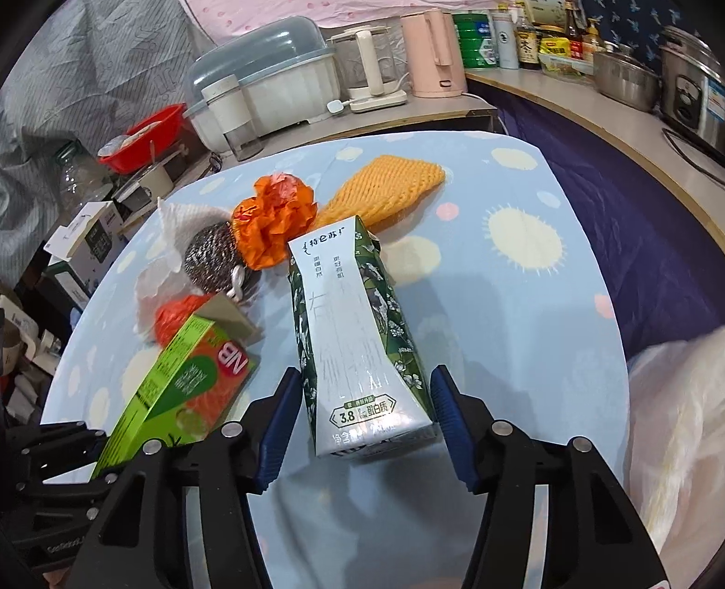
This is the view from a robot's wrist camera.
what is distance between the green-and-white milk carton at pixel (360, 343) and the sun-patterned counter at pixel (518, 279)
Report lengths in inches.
Best guess: 4.7 inches.

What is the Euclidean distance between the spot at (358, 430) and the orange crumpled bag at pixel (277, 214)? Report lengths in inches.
Around 5.9 inches.

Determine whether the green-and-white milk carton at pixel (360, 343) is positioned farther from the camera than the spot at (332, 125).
No

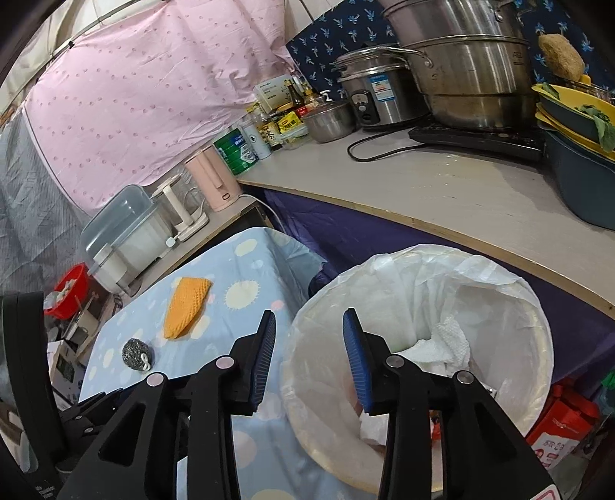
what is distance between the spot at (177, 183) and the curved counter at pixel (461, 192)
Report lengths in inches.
Best guess: 35.1 inches.

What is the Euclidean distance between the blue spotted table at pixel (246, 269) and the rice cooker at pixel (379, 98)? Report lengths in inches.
Around 21.4 inches.

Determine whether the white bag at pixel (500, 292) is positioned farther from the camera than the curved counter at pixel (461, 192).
No

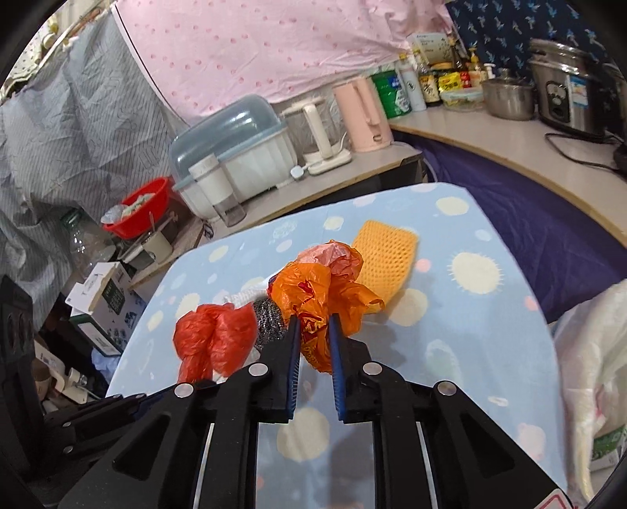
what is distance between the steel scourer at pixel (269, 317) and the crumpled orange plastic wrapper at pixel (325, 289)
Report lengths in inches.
Best guess: 5.3 inches.

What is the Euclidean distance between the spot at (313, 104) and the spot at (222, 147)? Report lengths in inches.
Around 11.6 inches.

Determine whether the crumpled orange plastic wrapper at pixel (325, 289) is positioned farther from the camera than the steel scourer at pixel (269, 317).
No

